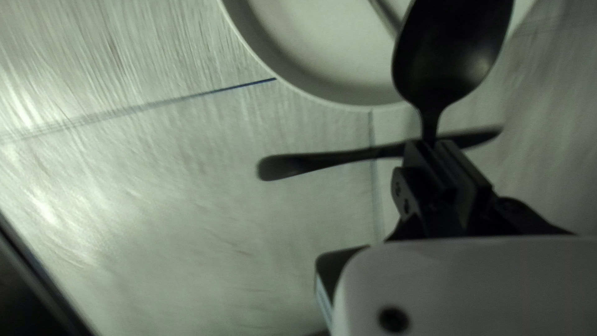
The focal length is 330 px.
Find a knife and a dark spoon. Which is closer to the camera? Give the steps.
Knife: at (326, 160), depth ~ 30.1 cm
Dark spoon: at (447, 52), depth ~ 12.9 cm
Depths: 12.9 < 30.1
Answer: dark spoon
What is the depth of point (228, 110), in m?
0.262
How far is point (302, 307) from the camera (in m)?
0.383
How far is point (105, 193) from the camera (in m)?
0.272
